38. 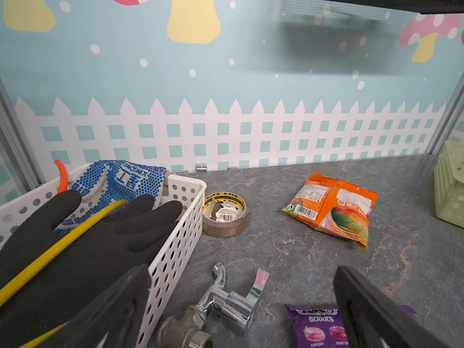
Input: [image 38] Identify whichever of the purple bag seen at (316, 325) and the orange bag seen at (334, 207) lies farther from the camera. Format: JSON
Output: {"value": "orange bag"}
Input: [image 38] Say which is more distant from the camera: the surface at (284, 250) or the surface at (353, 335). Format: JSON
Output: {"value": "surface at (284, 250)"}
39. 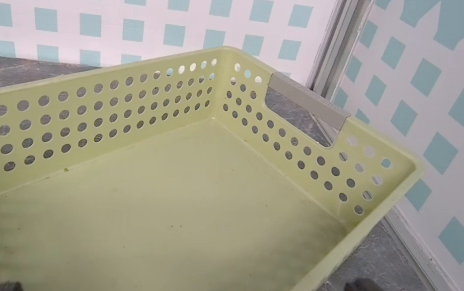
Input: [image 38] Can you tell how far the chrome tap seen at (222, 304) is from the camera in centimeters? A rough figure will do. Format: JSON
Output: {"value_cm": 21}
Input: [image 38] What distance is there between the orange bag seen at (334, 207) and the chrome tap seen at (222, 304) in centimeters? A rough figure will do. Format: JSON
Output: {"value_cm": 24}
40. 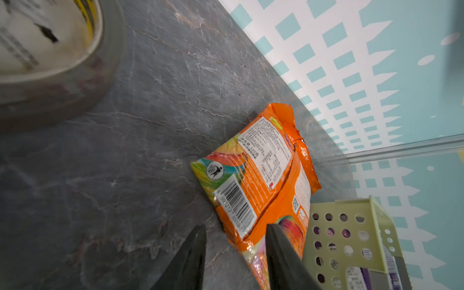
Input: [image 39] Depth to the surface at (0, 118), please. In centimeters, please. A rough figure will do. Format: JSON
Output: {"value_cm": 22}
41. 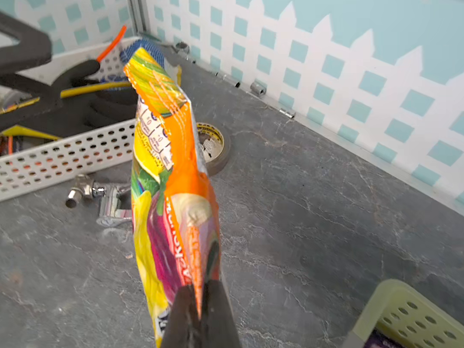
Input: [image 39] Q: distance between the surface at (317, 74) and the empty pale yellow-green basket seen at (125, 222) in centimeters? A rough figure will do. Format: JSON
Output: {"value_cm": 40}
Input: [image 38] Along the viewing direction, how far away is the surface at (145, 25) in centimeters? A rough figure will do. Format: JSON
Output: {"value_cm": 37}
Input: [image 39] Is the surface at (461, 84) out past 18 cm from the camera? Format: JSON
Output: {"value": true}
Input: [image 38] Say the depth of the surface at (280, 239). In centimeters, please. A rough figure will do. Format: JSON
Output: {"value_cm": 31}
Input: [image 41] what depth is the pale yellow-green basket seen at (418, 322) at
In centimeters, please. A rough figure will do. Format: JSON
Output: {"value_cm": 29}
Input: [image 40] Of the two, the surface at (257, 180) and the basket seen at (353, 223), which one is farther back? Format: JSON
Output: {"value": "basket seen at (353, 223)"}
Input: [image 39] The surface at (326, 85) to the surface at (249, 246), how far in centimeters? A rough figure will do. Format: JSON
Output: {"value_cm": 35}
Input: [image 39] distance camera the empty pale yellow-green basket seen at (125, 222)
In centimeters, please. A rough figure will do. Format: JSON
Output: {"value_cm": 26}
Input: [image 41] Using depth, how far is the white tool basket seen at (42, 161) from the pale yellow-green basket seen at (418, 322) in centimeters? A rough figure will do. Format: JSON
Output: {"value_cm": 45}
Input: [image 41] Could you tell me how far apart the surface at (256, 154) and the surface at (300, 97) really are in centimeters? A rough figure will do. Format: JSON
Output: {"value_cm": 15}
